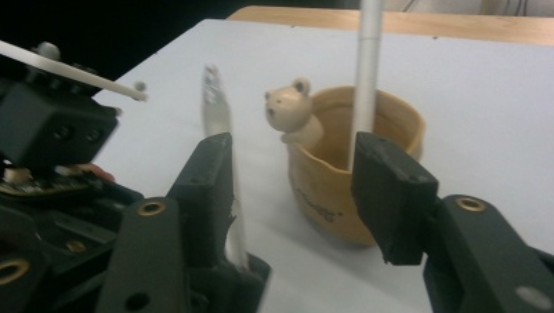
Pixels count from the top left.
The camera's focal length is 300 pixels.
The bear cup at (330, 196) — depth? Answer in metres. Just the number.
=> 0.168
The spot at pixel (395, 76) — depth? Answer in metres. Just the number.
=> 0.317
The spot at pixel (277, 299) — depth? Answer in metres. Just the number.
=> 0.188
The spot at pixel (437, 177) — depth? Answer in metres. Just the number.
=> 0.223
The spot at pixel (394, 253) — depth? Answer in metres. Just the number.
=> 0.081
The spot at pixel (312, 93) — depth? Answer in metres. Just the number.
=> 0.329
